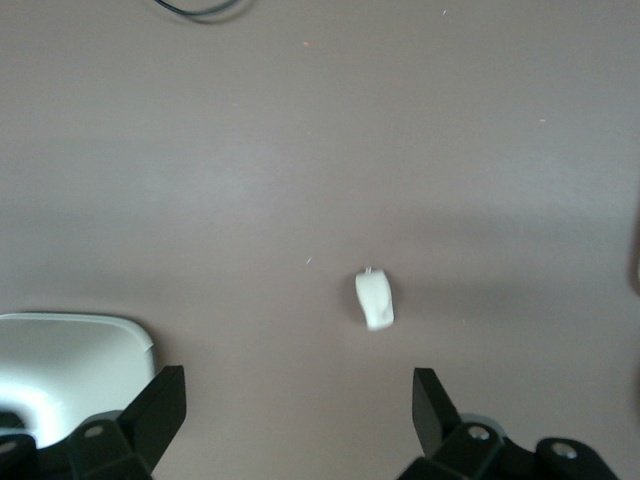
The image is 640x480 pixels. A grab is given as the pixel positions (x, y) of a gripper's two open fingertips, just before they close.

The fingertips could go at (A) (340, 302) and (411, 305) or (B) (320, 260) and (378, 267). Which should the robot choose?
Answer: A

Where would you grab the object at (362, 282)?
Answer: [[351, 304], [399, 292]]

